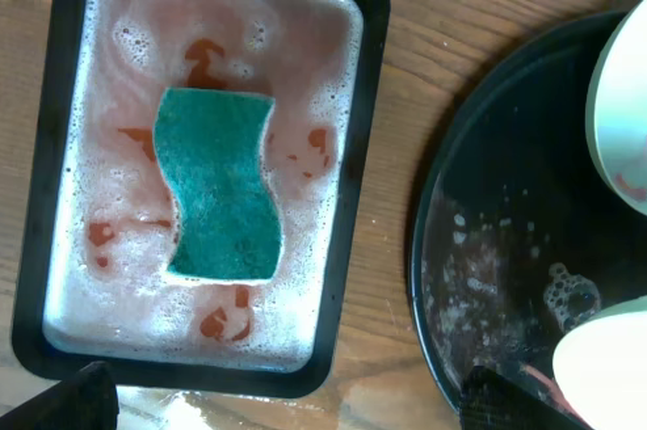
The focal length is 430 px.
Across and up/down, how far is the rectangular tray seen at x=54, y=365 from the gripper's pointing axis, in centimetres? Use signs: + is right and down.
-13.9, 10.7
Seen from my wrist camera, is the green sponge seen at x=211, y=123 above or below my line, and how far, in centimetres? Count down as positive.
-1.8
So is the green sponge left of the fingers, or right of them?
left
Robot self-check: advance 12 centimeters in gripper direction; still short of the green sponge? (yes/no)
yes
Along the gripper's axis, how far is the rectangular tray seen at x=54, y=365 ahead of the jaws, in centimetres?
12.0
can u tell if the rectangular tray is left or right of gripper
left
